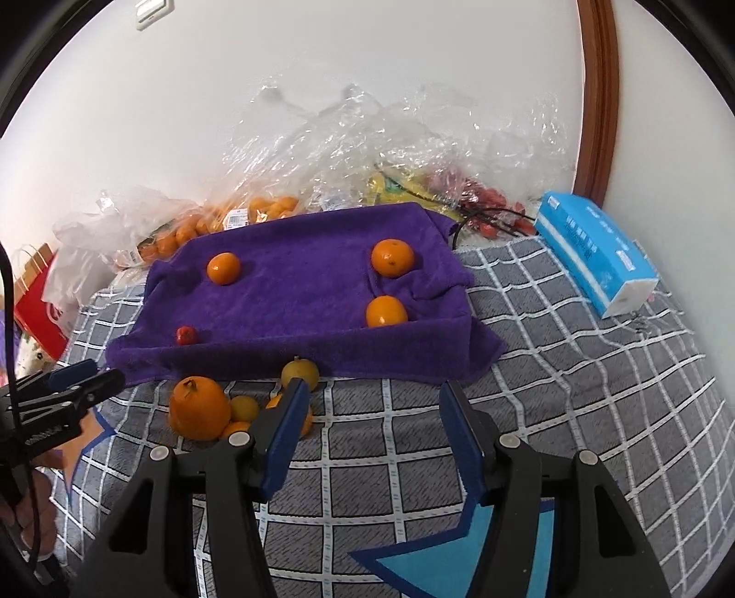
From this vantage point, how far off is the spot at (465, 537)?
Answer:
12.0 cm
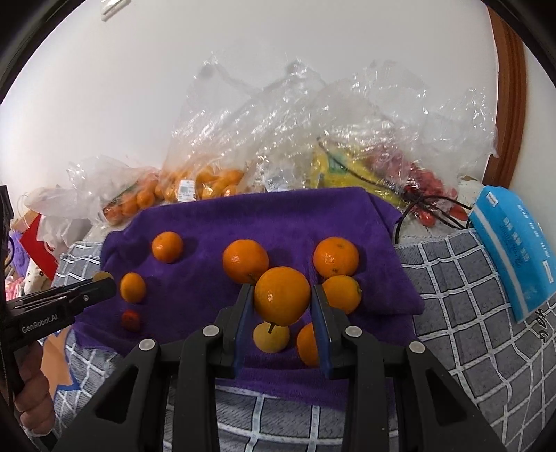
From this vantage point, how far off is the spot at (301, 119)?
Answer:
26.3 cm
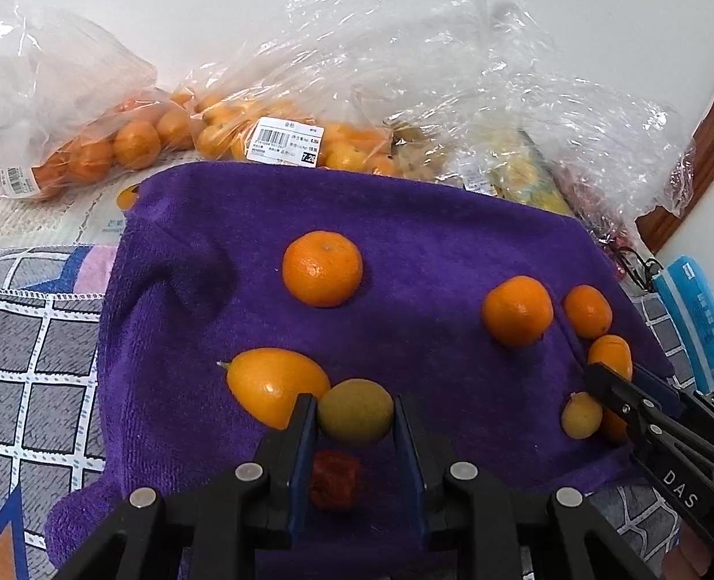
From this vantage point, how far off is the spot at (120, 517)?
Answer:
5.0 cm
